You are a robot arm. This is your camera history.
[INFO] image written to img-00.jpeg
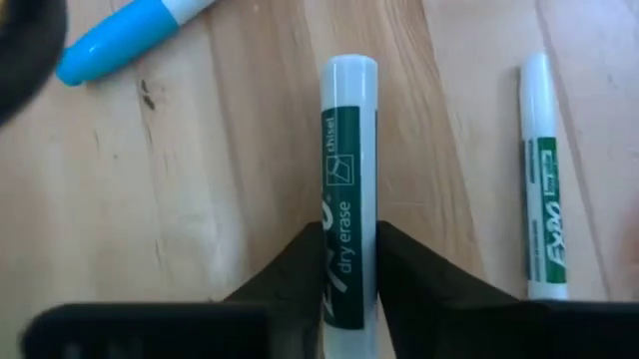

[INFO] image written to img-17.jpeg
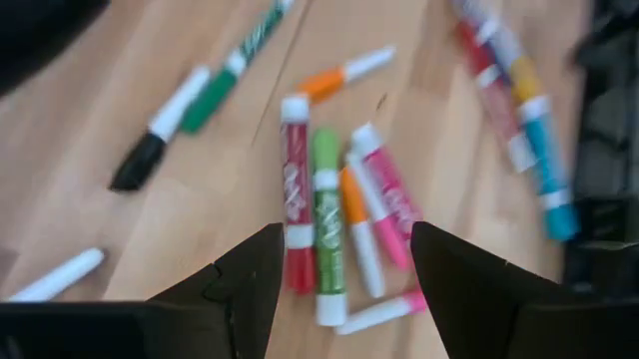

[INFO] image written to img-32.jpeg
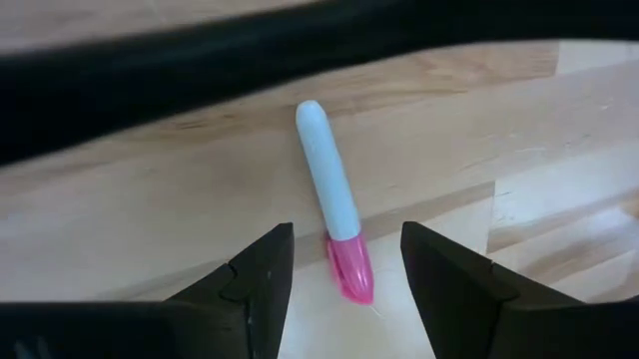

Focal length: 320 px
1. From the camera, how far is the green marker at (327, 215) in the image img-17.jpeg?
Around 20.1 centimeters.
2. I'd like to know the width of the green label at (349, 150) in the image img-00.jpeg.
About 1.0 centimeters.
